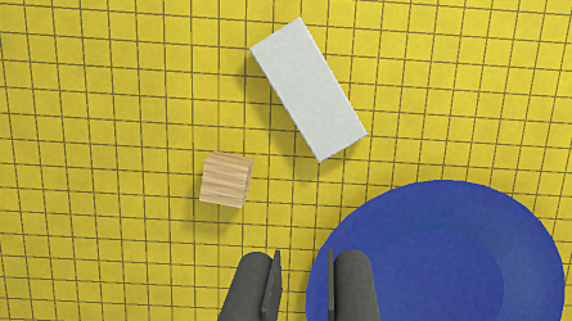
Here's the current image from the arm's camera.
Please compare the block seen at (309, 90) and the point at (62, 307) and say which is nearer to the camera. Should be the block seen at (309, 90).
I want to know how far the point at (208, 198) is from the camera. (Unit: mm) 344 millimeters or so.
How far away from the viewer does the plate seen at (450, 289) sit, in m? I'd say 0.374 meters.
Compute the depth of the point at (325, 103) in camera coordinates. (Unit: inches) Estimated at 12.9 inches.
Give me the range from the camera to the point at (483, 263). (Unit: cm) The camera is 36.6 centimeters from the point at (483, 263).
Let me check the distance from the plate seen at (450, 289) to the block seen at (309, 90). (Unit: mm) Roughly 202 millimeters.
